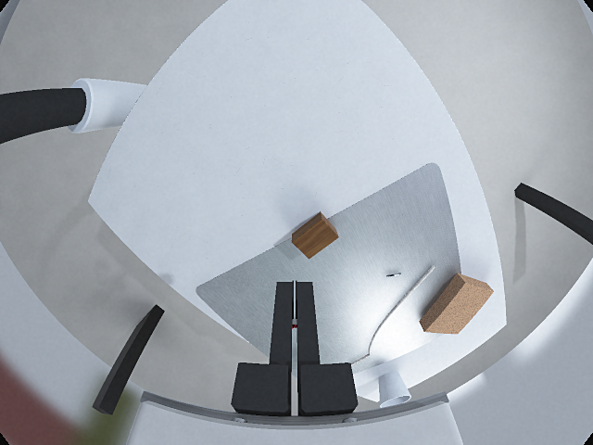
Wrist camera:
Range to pixel (136,143)?
approximately 9.8 inches
Nearer to camera: the block at (314,235), or the box at (456,305)?
the block
How much farther away does pixel (505,82) sit than pixel (209,114)?
approximately 22.6 inches
